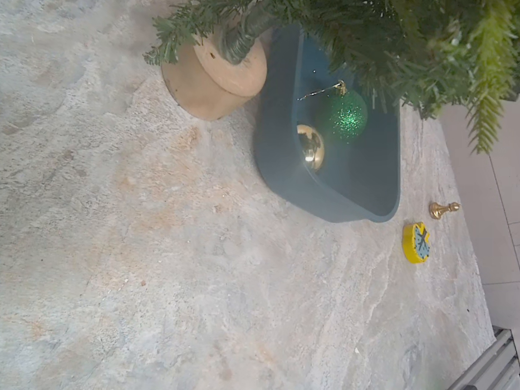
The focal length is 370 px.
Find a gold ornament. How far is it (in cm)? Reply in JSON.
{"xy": [311, 140], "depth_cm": 33.9}
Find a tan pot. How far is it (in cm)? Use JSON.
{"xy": [211, 86], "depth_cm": 28.8}
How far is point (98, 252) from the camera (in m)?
0.246
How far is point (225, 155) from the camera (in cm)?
33.4
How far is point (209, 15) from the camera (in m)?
0.262
